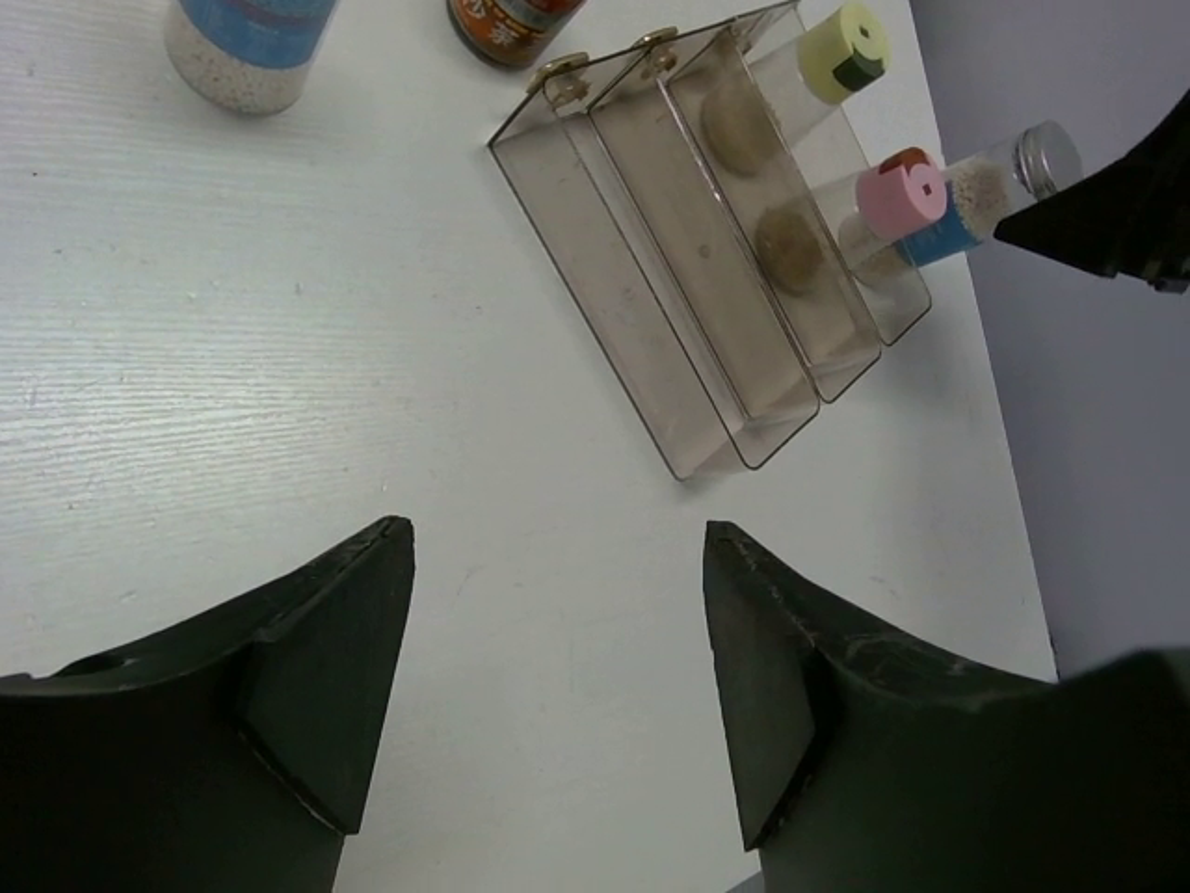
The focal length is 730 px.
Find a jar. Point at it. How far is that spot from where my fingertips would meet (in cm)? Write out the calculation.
Where the fingertips would meet: pixel (554, 535), depth ≈ 14.9 cm
Jar: pixel (242, 51), depth ≈ 29.1 cm
Ahead = object depth - fingertip depth = 29.1 - 14.9 = 14.2 cm
Right of the fingertips ≈ -13.1 cm
Down from the fingertips ≈ -17.9 cm
Straight-line distance = sqrt(ahead^2 + right^2 + down^2) = sqrt(14.2^2 + (-13.1)^2 + (-17.9)^2) = 26.3 cm
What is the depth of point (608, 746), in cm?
38.5
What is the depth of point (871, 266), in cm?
54.1
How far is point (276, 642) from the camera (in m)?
0.084
